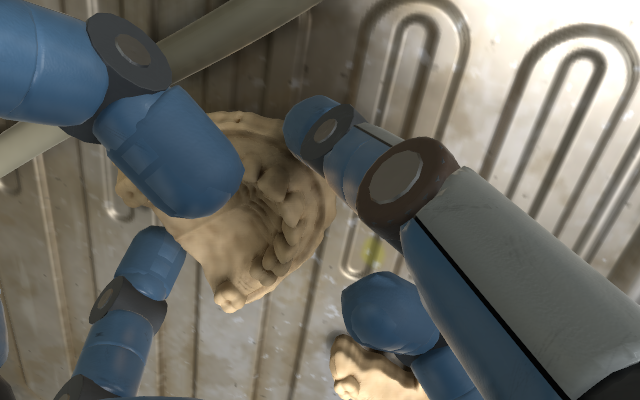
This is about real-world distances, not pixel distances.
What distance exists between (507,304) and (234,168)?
6.6 cm

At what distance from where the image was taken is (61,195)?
25.8 cm

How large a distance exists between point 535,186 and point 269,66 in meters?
0.117

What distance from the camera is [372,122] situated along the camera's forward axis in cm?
20.5

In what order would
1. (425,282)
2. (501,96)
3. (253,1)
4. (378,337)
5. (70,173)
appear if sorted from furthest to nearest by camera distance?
1. (70,173)
2. (501,96)
3. (253,1)
4. (378,337)
5. (425,282)

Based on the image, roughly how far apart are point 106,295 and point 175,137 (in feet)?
0.346

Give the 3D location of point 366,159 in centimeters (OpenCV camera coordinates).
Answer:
(1.0, -0.9, 11.5)

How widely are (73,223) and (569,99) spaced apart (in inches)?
9.31

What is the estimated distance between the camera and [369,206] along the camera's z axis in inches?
4.04

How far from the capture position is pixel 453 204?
0.086 meters

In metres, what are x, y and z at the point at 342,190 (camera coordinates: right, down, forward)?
(0.005, -0.002, 0.124)

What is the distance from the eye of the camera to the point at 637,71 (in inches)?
7.11

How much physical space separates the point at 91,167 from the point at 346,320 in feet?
0.515

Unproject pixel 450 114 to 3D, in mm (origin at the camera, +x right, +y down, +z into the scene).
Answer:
(51, -33, 201)

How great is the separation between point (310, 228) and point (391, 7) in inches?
3.26

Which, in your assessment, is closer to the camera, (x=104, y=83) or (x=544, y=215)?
(x=104, y=83)

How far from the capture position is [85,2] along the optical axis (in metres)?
0.201

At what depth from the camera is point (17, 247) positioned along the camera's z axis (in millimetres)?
280

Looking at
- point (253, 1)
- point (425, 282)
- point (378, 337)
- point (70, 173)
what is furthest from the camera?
point (70, 173)

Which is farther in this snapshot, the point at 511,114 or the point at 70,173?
the point at 70,173

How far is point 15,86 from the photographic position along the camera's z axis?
85 millimetres

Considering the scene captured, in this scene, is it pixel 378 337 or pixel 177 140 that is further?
pixel 378 337

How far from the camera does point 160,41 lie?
194 mm
